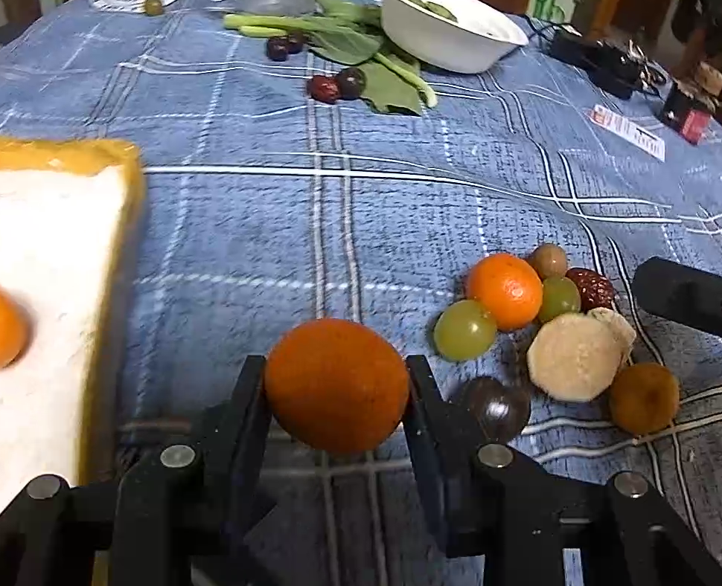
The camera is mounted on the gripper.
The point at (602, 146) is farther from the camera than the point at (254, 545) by 0.205 metres.
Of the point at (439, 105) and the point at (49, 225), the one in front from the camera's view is the point at (49, 225).
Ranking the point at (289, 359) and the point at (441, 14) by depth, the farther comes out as the point at (441, 14).
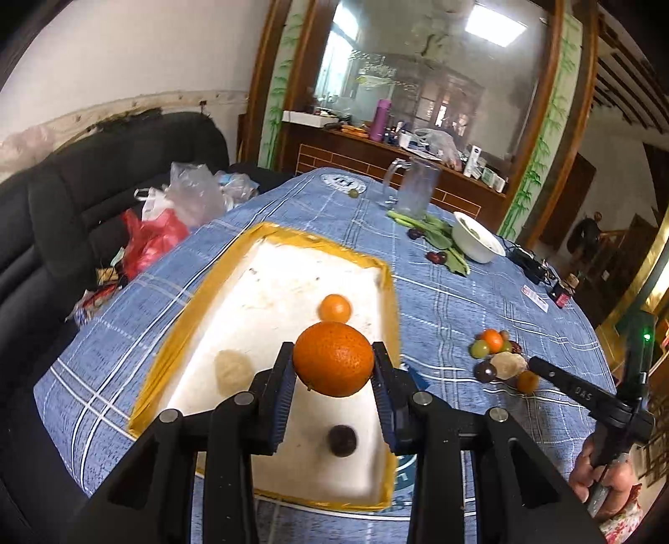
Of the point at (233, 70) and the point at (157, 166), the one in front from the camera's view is the point at (157, 166).
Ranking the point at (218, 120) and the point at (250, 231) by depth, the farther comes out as the point at (218, 120).
